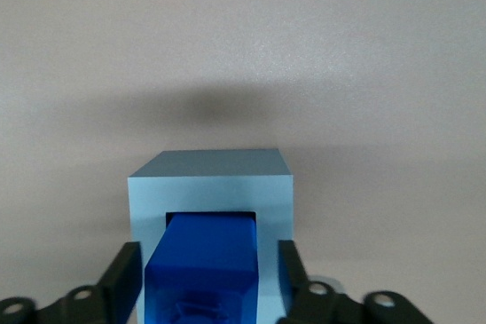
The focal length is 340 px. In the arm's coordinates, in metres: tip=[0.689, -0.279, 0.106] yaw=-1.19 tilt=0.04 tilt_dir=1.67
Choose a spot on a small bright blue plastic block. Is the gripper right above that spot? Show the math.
Small bright blue plastic block: pixel (200, 270)
Where the gripper would land: (212, 246)
Offset right in the picture ≈ -0.003 m
Offset up in the picture ≈ -0.001 m
Picture right, in the arm's axes = (cos(yaw), sin(yaw)) = (cos(-1.19), sin(-1.19)) = (0.372, -0.928)
Picture up, in the arm's axes = (-sin(yaw), cos(yaw)) = (0.928, 0.372)
Move = offset right × picture right + offset up × picture up = -0.003 × (0.372, -0.928) + (-0.001) × (0.928, 0.372) = (-0.002, 0.002) m
New position = tip + move = (0.689, -0.279) + (-0.002, 0.002) = (0.687, -0.277) m
Length of the move = √((-0.002)² + 0.002²) = 0.003 m
Lined up (within 0.02 m)? 0.003 < 0.02, so yes
